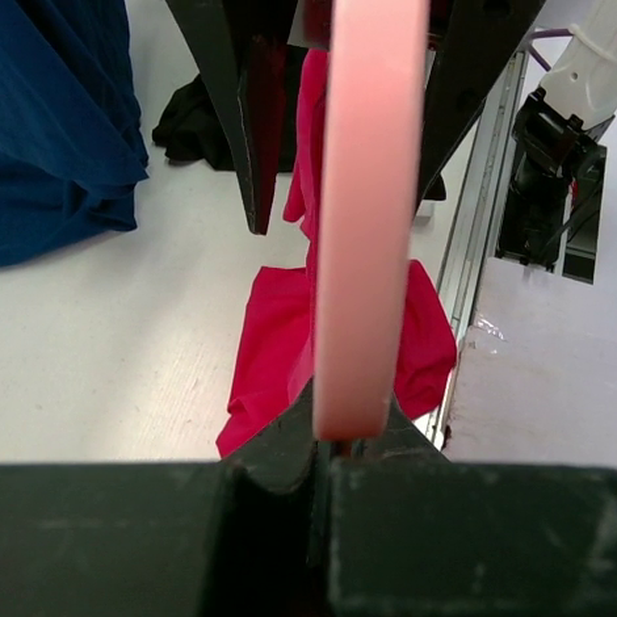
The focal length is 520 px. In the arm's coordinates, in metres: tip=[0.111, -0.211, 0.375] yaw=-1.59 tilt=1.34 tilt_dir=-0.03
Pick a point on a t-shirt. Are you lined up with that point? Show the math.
T-shirt: pixel (280, 343)
Where the gripper would land if it went straight down: (357, 510)
Offset right in the picture ≈ -0.082 m
Offset up in the picture ≈ 0.160 m
Picture right, in the arm's axes = (cos(yaw), sin(yaw)) = (cos(-1.59), sin(-1.59)) = (-0.019, -1.000)
Picture up, in the arm's axes = (-sin(yaw), cos(yaw)) = (1.000, -0.019)
Move = offset right × picture right + offset up × picture up = -0.082 × (-0.019, -1.000) + 0.160 × (1.000, -0.019) = (0.162, 0.079) m
New position = tip + move = (0.111, -0.211) + (0.162, 0.079) = (0.273, -0.132) m
Length of the move = √(0.162² + 0.079²) = 0.180 m
Lined up (within 0.02 m)? 0.180 ≥ 0.02, so no
